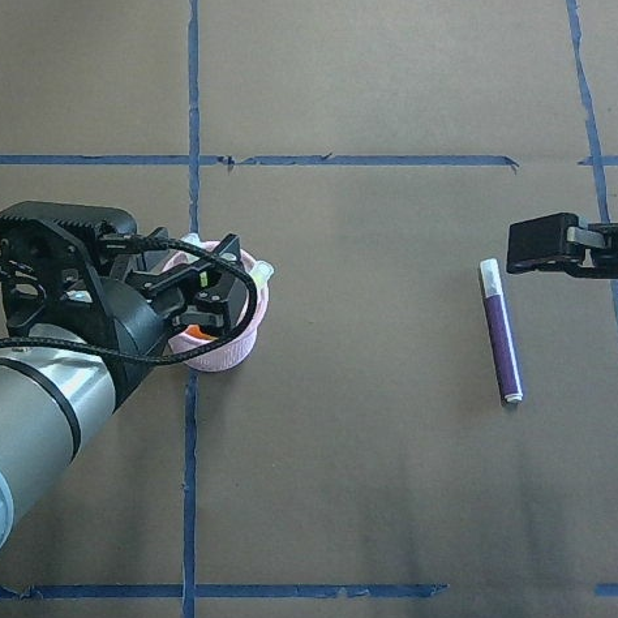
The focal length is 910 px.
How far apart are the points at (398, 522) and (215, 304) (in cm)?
32.3
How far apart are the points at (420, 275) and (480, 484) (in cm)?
19.6
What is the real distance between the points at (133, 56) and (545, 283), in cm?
46.5
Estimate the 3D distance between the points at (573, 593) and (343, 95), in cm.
50.6
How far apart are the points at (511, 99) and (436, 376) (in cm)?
30.7
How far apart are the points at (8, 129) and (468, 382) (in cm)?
50.2
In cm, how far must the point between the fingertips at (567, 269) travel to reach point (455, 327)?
17.8
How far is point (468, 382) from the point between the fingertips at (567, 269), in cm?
18.3
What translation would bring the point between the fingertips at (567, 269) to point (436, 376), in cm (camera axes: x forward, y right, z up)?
14.7, -6.1, -9.6
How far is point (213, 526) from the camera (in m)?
0.77
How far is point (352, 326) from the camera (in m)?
0.84
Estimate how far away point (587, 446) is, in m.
0.80
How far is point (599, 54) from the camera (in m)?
0.94
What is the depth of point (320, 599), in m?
0.76
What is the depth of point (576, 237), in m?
0.56
